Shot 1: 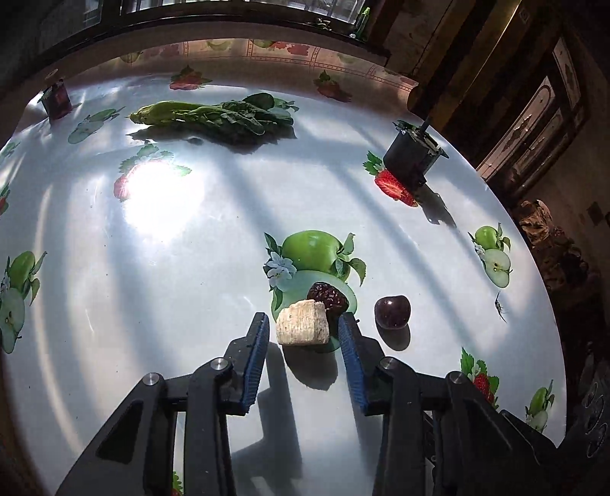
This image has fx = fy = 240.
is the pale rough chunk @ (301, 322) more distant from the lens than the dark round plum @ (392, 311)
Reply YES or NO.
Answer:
NO.
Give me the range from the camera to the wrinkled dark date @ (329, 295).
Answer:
Approximately 139 millimeters.
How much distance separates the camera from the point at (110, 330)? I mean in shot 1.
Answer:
Approximately 101 millimeters.
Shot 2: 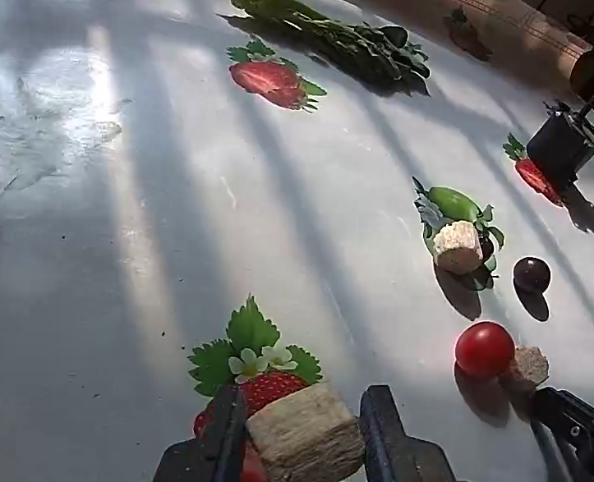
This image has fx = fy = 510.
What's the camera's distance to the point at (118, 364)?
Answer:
Approximately 183 millimeters.
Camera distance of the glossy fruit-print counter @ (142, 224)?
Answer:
Approximately 230 millimeters.
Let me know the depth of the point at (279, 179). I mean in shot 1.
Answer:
Approximately 200 millimeters.
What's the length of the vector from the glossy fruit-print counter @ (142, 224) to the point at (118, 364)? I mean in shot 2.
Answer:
Approximately 73 millimeters.
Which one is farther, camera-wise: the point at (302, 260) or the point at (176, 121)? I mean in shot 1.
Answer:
The point at (176, 121).
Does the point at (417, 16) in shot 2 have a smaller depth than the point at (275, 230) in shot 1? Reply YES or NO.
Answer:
NO.
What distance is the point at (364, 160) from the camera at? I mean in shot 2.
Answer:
Approximately 331 millimeters.
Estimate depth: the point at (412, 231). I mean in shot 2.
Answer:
Approximately 303 millimeters.
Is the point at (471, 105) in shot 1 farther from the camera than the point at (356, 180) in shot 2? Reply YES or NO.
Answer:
YES.
